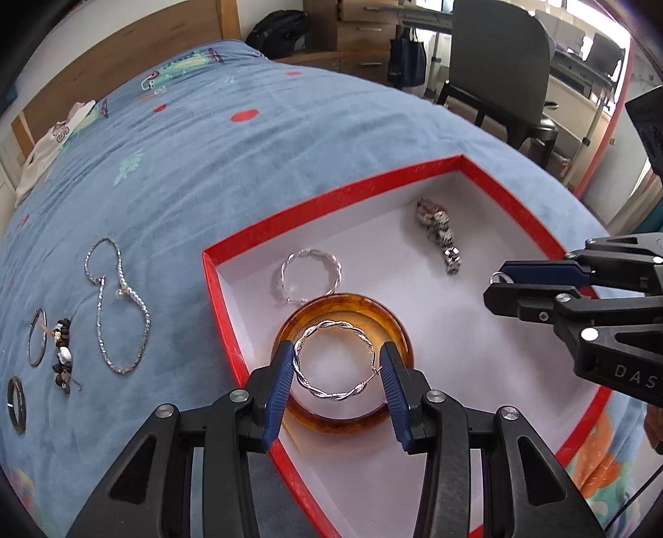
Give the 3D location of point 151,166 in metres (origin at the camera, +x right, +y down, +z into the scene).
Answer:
(-0.250, -0.156, 0.250)

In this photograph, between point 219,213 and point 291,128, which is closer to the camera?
point 219,213

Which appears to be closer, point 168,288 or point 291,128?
point 168,288

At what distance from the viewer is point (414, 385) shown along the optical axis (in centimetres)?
8.5

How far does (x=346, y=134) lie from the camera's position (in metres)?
0.245

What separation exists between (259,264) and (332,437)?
0.112 meters

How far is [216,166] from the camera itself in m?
0.229

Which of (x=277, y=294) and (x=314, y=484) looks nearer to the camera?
(x=314, y=484)

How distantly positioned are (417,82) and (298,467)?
71.78 inches

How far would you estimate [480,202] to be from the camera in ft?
0.570

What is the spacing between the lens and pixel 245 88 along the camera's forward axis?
40.1 centimetres

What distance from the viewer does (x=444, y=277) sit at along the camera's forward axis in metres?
0.159

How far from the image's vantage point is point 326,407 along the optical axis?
0.399 feet

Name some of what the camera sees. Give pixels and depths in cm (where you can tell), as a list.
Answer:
- metal watch (439, 232): 16.6 cm
- black chair (497, 66)
- twisted silver bangle (332, 393)
- red-rimmed white box (332, 203): 15.4 cm
- dark ring (17, 399)
- silver chain necklace (112, 315)

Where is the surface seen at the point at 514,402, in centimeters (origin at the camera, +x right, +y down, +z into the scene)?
(11.0, 7.5, 11.6)

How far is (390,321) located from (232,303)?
0.095 meters

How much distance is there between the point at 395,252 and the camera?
16.9 cm

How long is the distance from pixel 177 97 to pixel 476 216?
2.449 feet
